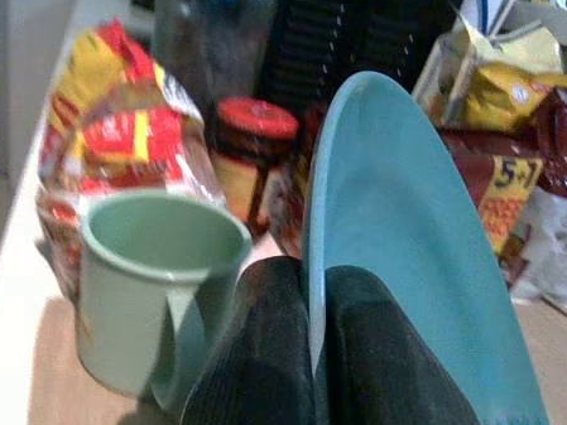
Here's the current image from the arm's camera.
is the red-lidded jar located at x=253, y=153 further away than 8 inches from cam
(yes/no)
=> yes
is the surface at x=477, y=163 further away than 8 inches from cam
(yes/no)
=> yes
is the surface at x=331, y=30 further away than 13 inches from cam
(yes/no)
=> yes
